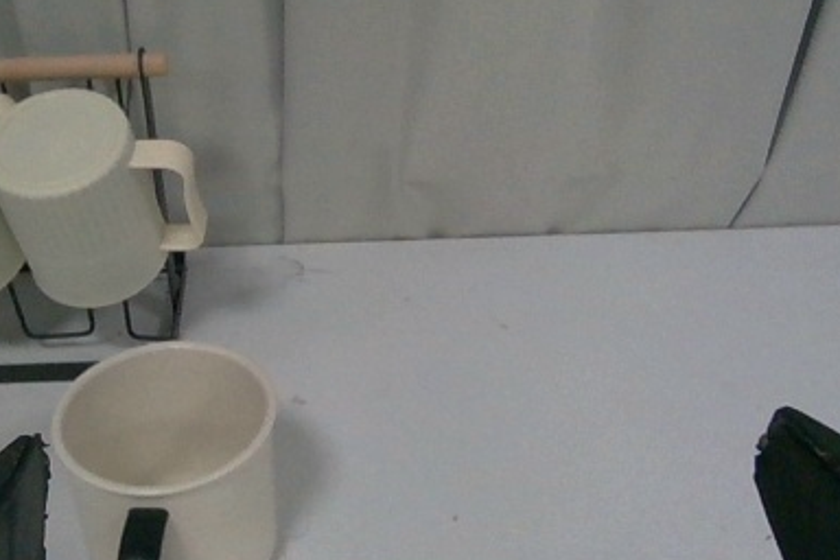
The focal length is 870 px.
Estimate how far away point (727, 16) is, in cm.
54.2
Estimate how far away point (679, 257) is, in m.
0.632
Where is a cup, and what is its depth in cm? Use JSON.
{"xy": [160, 432], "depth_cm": 43.1}
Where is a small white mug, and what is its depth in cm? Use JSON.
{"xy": [68, 169], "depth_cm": 42.3}
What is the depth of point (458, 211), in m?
0.640
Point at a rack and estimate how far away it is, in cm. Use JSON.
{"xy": [127, 71], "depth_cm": 48.6}
